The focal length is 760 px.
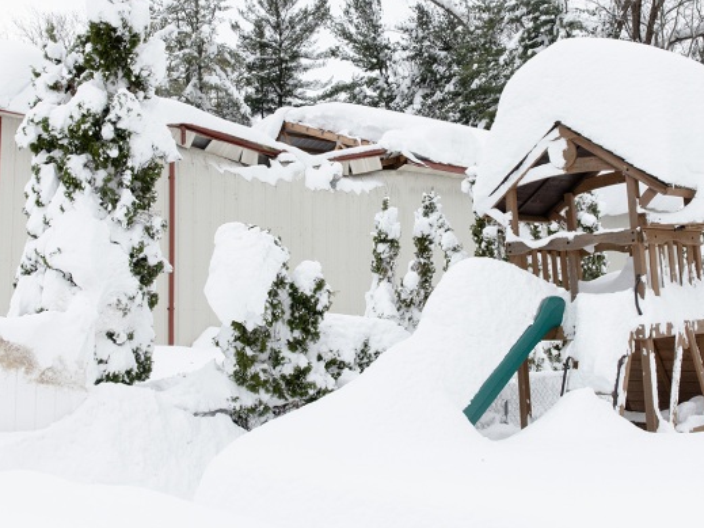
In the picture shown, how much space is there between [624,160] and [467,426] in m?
2.17

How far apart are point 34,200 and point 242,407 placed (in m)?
2.59

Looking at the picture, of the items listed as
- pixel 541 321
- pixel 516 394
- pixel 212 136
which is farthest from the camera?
pixel 212 136

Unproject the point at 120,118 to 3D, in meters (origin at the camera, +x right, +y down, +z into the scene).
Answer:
(-1.93, -1.22, 6.41)

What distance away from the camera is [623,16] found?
73.3 ft

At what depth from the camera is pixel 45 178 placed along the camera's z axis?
6.61m

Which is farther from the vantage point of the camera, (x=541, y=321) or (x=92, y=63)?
(x=92, y=63)

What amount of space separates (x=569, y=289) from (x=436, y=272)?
19.8 feet

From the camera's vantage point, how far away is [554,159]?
5.45 m

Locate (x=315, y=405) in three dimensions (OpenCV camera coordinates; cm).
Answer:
(-22, 86, 476)

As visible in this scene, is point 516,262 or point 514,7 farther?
point 514,7

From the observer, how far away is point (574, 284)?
5.84m

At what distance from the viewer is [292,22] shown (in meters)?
26.5

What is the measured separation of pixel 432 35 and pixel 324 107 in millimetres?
10959

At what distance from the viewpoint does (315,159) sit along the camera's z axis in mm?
12096

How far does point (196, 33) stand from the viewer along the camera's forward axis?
26.4 metres

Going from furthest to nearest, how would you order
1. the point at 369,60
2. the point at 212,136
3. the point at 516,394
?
1. the point at 369,60
2. the point at 212,136
3. the point at 516,394

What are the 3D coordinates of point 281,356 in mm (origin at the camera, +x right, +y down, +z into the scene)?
(-542, 711, 6049)

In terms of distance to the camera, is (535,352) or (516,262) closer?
(516,262)

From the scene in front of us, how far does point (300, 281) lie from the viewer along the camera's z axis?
6.13 metres

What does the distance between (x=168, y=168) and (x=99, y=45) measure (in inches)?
155

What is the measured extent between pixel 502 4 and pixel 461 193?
38.0 ft

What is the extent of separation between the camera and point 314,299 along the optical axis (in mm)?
6147
